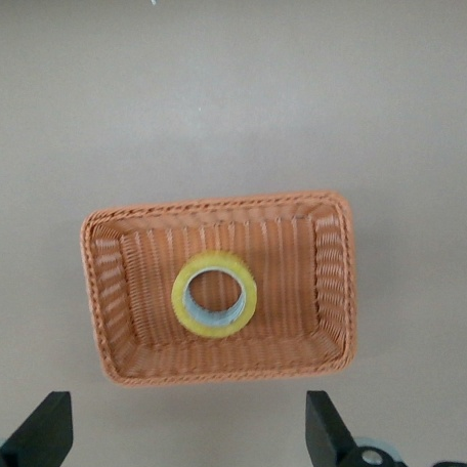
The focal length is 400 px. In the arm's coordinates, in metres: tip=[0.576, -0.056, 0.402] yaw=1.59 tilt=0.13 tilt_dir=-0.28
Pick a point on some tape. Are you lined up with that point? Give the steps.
Tape: pixel (202, 322)
Going straight down, the gripper lands at: (218, 234)
Offset right in the picture: about -0.023 m
Offset up in the picture: about -0.112 m
Picture right, in the arm's axes = (cos(yaw), sin(yaw)) = (cos(1.59), sin(1.59)) = (-0.019, 1.000)
Picture up, in the arm's axes = (-sin(yaw), cos(yaw)) = (-1.000, -0.019)
Move = offset right * picture right + offset up * picture up = -0.023 * (-0.019, 1.000) + (-0.112) * (-1.000, -0.019) = (0.112, -0.021) m
New position = tip + move = (0.576, -0.056) + (0.112, -0.021) = (0.688, -0.077) m
Distance to move = sqrt(0.112^2 + (-0.021)^2) = 0.114 m
Lined up (within 0.02 m)? 0.114 >= 0.02, so no
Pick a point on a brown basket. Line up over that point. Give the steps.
Brown basket: pixel (292, 238)
Going straight down, the gripper lands at: (218, 234)
Offset right in the picture: about 0.104 m
Offset up in the picture: about -0.006 m
Picture right, in the arm's axes = (cos(yaw), sin(yaw)) = (cos(1.59), sin(1.59)) = (-0.019, 1.000)
Picture up, in the arm's axes = (-sin(yaw), cos(yaw)) = (-1.000, -0.019)
Move = offset right * picture right + offset up * picture up = 0.104 * (-0.019, 1.000) + (-0.006) * (-1.000, -0.019) = (0.004, 0.104) m
New position = tip + move = (0.576, -0.056) + (0.004, 0.104) = (0.580, 0.048) m
Distance to move = sqrt(0.004^2 + 0.104^2) = 0.104 m
Already lined up (within 0.02 m)? 0.104 >= 0.02, so no
